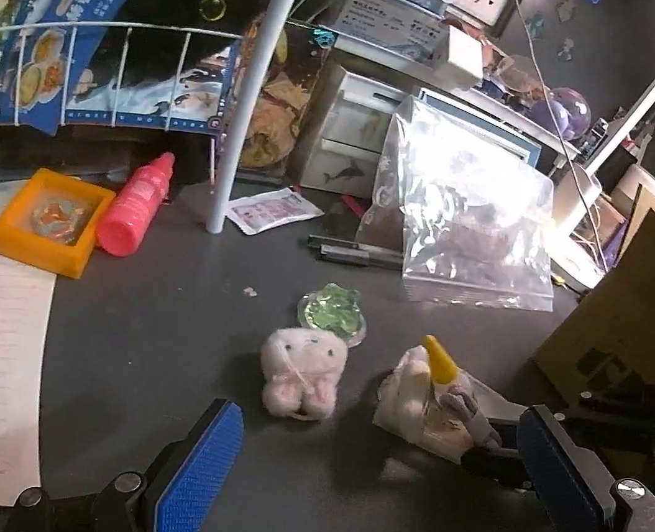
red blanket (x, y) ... not in view
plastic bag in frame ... yes
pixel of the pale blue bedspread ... not in view
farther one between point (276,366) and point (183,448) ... point (276,366)
